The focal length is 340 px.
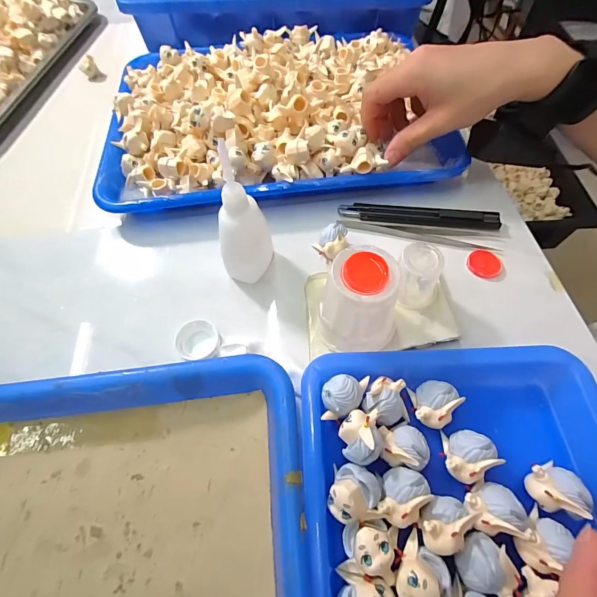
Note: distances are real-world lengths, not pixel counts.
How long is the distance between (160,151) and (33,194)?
0.153 meters

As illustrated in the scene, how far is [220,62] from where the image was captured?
351 mm

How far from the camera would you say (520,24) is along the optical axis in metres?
1.639

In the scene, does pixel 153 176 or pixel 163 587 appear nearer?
pixel 163 587

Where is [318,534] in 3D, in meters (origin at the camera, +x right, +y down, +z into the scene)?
(0.010, 0.119, 0.170)

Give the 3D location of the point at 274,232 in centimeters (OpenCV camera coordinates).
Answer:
(-2.1, -5.8, 29.7)

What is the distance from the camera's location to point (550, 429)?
0.681ft

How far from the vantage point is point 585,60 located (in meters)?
0.222

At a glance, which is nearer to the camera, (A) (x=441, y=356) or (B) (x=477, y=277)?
(A) (x=441, y=356)

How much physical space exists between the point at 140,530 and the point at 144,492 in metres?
0.018

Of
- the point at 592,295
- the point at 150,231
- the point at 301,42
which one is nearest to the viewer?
the point at 150,231

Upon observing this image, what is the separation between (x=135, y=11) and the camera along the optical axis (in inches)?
15.63

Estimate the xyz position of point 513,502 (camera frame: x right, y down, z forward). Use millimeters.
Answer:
(111, 105, 174)

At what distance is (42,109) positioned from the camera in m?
0.402

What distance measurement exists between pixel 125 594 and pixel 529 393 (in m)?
0.262

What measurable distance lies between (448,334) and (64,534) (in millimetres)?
264

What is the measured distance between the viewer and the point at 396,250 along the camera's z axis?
0.947 feet

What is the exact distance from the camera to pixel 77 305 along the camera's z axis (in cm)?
26.7

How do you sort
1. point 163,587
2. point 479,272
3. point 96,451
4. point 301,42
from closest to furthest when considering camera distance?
point 163,587, point 96,451, point 479,272, point 301,42

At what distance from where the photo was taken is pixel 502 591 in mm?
159

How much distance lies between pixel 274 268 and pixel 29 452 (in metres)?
0.204

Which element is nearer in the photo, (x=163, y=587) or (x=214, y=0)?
(x=163, y=587)

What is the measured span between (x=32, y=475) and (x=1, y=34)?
0.507m
